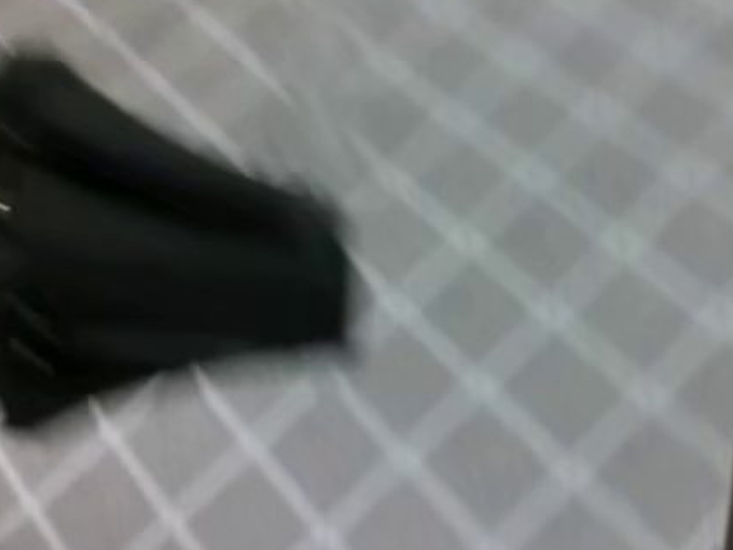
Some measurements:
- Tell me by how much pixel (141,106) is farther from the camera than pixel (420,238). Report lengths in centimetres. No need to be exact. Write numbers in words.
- Eight centimetres.
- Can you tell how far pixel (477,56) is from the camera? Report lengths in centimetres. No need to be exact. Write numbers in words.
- Forty-eight centimetres.
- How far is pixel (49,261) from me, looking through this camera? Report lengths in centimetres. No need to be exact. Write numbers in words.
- Twenty centimetres.
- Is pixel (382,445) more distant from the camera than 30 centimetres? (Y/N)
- Y.
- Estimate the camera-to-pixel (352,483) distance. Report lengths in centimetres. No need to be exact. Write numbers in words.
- Thirty-eight centimetres.
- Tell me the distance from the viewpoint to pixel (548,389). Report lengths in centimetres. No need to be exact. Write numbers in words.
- Thirty-nine centimetres.
